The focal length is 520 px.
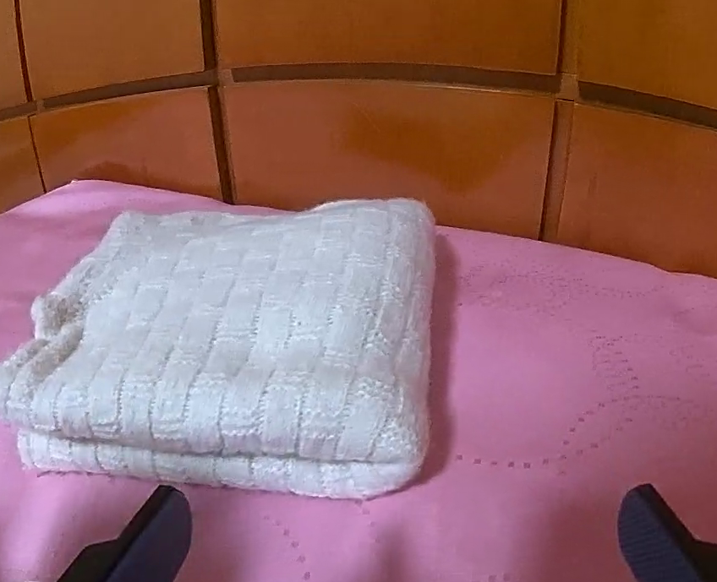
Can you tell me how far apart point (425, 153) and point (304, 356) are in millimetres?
350

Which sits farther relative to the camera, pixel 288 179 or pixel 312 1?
pixel 288 179

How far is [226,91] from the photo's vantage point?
0.560 metres

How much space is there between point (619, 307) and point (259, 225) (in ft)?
0.911

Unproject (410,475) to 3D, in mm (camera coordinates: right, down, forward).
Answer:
(23, 83, 223)

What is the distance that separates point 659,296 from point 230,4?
0.523m

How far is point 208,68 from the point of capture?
1.808 ft

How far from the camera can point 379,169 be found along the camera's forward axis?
1.803 feet

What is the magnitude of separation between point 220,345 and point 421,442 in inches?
4.13

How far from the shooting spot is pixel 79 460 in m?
0.235

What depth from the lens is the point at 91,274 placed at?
0.988ft

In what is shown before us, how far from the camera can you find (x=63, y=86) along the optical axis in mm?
628

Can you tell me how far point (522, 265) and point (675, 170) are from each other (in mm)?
193

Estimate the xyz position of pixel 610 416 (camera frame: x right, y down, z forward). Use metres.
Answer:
(0.145, 0.070, 0.268)

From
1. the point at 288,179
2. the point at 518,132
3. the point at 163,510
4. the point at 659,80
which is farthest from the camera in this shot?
the point at 288,179

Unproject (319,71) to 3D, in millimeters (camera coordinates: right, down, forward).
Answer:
(-44, -233, 515)

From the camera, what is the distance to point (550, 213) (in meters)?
0.506

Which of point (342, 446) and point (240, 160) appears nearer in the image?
point (342, 446)

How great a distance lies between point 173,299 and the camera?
0.897 feet

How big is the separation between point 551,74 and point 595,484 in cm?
37.6

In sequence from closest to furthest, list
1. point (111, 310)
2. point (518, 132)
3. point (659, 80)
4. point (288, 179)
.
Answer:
point (111, 310) < point (659, 80) < point (518, 132) < point (288, 179)

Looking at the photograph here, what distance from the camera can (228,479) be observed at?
9.05 inches
